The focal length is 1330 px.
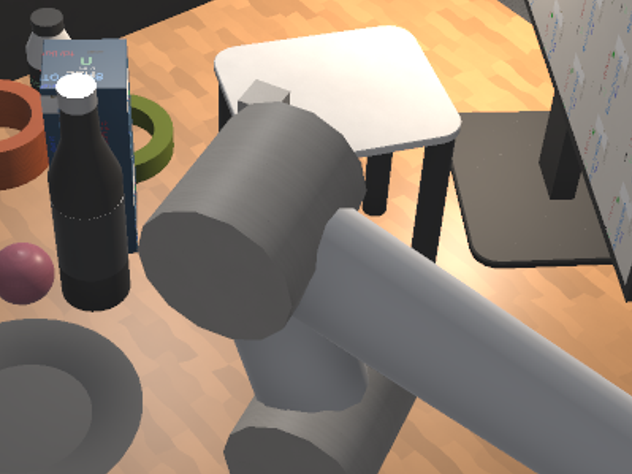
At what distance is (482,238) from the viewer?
4.127 feet

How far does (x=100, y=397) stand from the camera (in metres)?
1.113

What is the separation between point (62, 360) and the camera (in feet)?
3.734

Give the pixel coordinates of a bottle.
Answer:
(87,203)

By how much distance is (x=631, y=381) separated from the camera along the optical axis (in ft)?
3.794

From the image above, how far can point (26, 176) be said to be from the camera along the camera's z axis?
129.0 centimetres

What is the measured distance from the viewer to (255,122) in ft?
2.555

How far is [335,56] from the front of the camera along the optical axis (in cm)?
111.9

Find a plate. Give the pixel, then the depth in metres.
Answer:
(19, 414), 1.102 metres

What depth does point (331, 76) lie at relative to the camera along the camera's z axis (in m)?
1.099

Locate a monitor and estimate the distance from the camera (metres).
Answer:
[607,43], 1.073 metres

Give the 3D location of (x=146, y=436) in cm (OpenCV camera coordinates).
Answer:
(-13.7, 16.2, 109.6)
